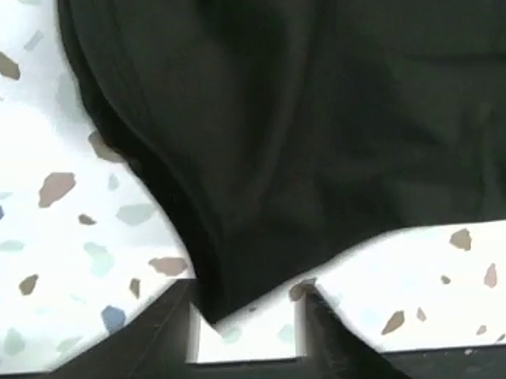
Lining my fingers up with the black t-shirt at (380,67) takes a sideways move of 65 mm to the right.
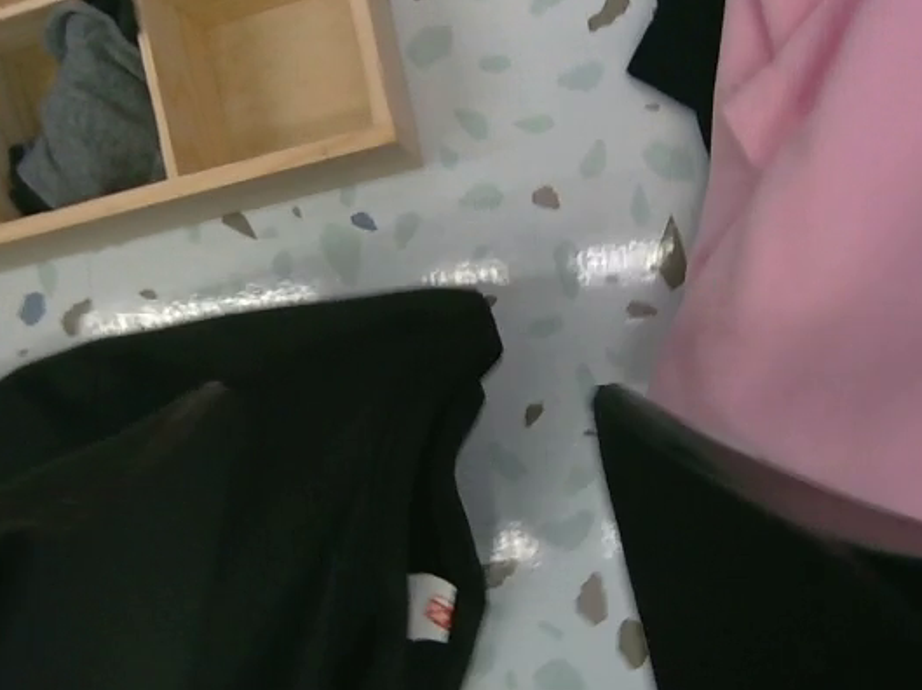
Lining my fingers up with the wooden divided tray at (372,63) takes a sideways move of 14 mm to the left.
